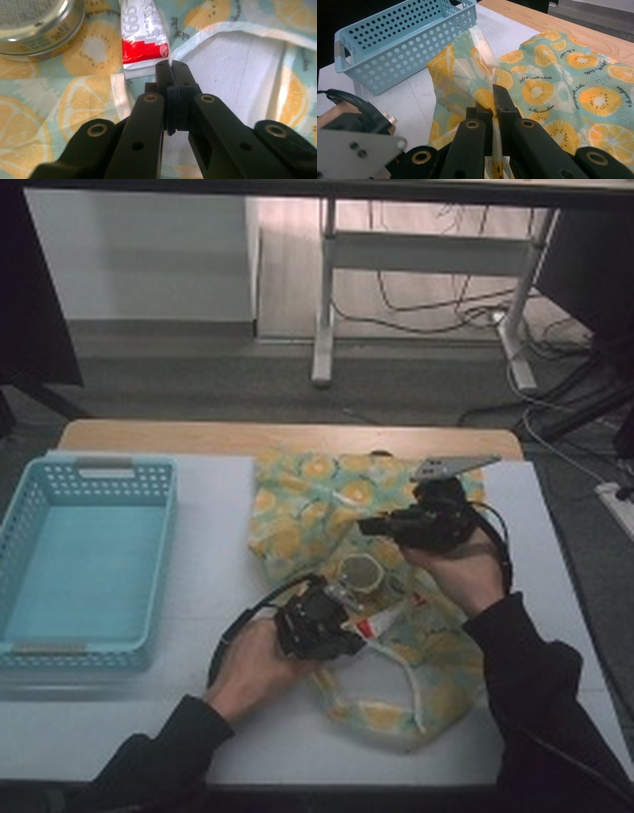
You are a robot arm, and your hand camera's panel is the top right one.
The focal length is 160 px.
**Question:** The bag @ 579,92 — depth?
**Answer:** 242 mm

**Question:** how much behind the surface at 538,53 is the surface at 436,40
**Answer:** 50 mm

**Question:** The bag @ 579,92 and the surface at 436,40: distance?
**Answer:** 275 mm

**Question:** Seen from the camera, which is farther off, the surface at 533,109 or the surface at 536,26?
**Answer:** The surface at 536,26

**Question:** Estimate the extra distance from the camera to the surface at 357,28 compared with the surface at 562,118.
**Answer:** 201 mm

